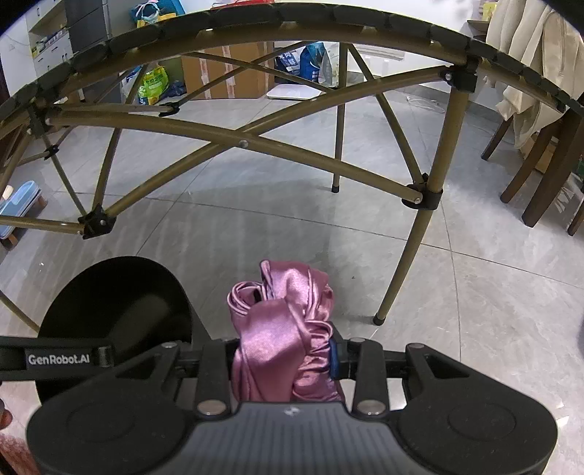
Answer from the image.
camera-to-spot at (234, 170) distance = 0.85 m
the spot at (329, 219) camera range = 0.70 m
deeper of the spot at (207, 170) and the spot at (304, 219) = the spot at (207, 170)
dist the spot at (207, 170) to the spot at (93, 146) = 0.98 m
